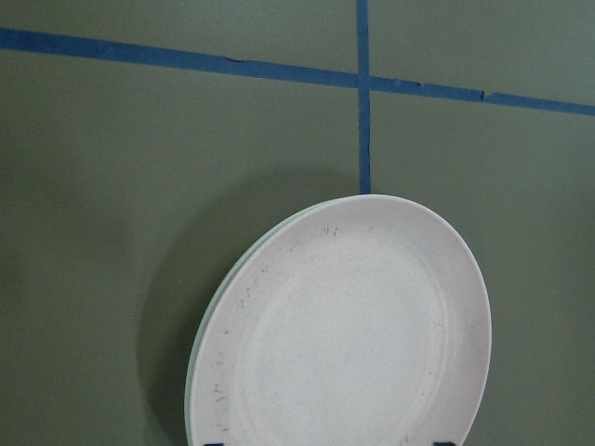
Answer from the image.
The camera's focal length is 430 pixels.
range to the point at (450, 100) = 350 mm.
range to the point at (142, 395) = 249 mm.
range to the point at (136, 234) = 243 mm.
range to the point at (429, 326) = 327 mm.
range to the point at (564, 430) = 447 mm.
range to the point at (292, 401) = 280 mm.
distance between the point at (505, 349) and the point at (450, 100) = 232 mm.
